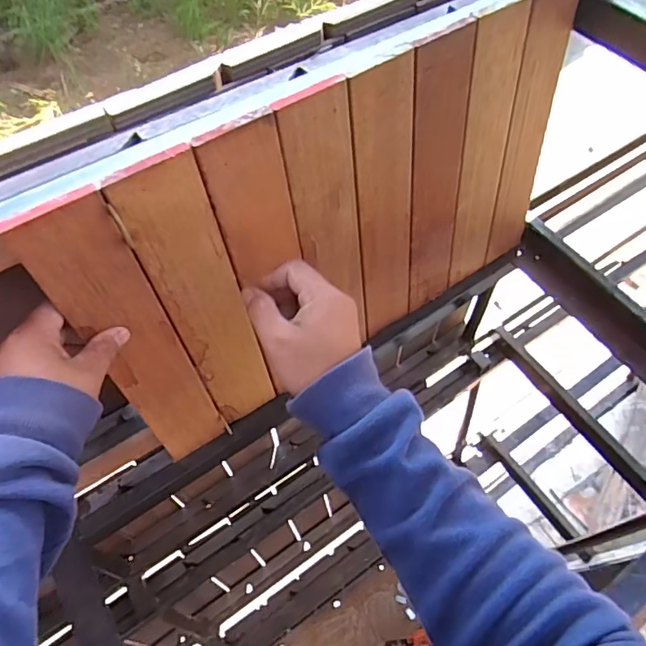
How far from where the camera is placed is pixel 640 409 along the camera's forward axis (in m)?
1.46

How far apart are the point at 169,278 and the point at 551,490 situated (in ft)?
4.25

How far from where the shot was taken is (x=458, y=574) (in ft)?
1.09

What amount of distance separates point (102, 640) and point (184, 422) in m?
0.21

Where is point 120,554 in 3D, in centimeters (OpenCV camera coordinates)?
(-27.5, 31.4, 69.4)

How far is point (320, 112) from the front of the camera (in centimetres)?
39.6

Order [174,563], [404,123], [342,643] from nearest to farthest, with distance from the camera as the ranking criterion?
[404,123]
[174,563]
[342,643]

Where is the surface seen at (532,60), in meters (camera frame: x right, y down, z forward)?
(0.208, -0.260, 0.506)

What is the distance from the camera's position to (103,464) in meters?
0.53

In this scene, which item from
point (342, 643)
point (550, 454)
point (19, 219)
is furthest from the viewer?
point (550, 454)

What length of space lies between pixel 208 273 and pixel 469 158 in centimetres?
30.4

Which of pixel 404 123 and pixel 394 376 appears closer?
pixel 404 123

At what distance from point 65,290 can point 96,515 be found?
11.57 inches

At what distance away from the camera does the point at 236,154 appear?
37.4 centimetres

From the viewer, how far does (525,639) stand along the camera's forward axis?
31.2 cm

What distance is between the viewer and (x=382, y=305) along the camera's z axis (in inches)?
24.29

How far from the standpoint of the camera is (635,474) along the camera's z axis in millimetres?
758

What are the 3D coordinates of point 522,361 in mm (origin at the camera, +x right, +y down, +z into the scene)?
(344, 66, 890)

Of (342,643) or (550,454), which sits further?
(550,454)

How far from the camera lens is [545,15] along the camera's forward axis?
47.6 cm

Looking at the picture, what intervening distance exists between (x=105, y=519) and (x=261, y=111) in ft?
1.44

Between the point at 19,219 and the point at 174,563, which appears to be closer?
the point at 19,219

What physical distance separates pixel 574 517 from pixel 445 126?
118.5 cm
